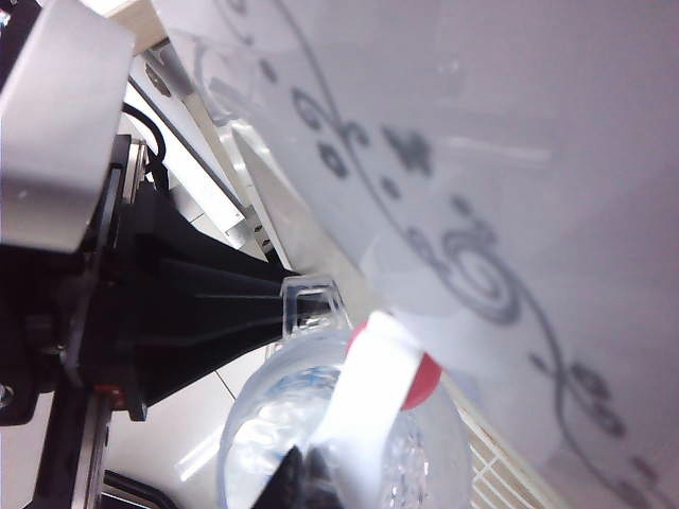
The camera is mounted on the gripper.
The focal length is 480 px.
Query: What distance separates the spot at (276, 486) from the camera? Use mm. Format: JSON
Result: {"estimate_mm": 81}
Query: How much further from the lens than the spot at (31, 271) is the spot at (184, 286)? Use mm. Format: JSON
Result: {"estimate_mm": 28}
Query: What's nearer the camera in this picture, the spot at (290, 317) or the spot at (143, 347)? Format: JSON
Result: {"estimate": "spot at (143, 347)"}
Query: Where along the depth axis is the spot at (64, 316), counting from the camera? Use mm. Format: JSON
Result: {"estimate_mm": 139}
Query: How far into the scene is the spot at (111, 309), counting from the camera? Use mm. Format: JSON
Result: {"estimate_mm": 145}
